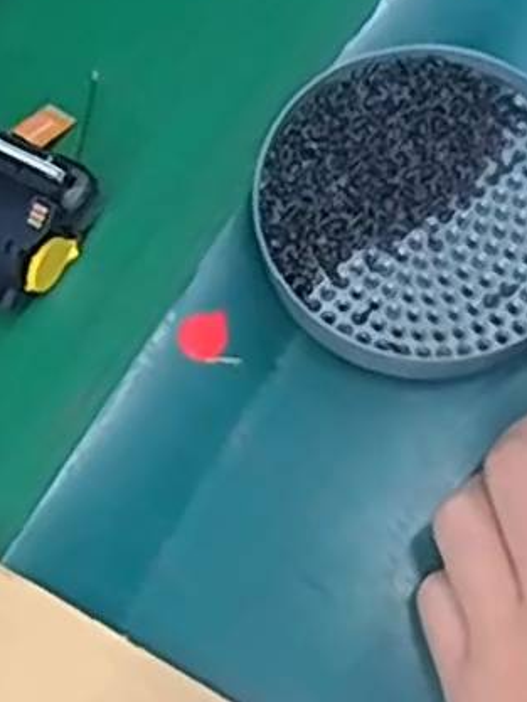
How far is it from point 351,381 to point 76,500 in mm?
98

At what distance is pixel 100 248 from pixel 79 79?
7.4 cm

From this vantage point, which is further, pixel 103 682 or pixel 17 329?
pixel 17 329

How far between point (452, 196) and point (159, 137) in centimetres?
11.3

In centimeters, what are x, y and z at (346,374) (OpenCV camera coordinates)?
(2.8, 0.8, 35.5)

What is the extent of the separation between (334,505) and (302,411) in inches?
1.30

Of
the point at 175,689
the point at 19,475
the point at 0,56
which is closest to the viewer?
the point at 175,689

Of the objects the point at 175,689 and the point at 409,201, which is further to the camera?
the point at 409,201

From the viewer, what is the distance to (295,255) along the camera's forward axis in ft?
1.154

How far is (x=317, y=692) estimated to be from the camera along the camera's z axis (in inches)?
12.80

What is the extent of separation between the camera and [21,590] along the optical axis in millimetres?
335

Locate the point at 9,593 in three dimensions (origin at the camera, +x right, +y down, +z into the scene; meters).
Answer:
(-0.079, 0.076, 0.335)

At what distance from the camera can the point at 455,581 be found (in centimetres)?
30.1

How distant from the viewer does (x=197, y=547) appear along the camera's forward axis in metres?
0.339

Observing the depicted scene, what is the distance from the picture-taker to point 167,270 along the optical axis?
37.6cm

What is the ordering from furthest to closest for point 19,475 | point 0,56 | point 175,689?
point 0,56 → point 19,475 → point 175,689

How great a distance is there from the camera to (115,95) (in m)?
0.408

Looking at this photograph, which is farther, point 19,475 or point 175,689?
point 19,475

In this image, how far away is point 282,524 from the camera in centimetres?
34.2

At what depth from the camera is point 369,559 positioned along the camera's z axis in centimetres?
33.9

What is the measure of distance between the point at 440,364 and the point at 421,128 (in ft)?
0.271

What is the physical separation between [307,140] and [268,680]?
0.585 feet

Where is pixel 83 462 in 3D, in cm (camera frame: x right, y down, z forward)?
(-5.8, 3.6, 35.0)
